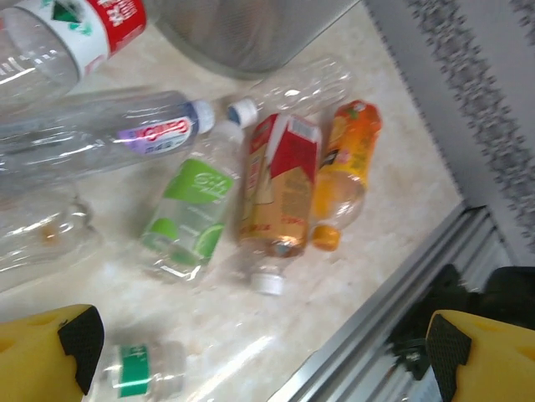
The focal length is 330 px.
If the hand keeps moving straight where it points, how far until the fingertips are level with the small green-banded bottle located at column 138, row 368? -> 80mm.
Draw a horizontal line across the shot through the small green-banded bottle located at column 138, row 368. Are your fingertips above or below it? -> Above.
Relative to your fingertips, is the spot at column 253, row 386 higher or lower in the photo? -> Lower.
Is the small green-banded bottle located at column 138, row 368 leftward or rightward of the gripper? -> Left.
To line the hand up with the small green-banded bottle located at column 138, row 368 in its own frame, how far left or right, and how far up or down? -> Left: 86mm and down: 127mm.
